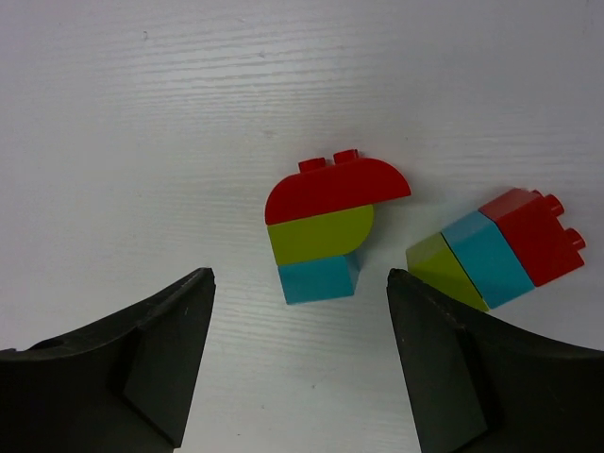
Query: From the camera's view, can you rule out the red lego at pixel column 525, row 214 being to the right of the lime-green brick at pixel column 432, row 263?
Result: No
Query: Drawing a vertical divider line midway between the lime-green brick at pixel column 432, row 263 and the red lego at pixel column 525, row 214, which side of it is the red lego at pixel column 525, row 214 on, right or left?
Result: Right
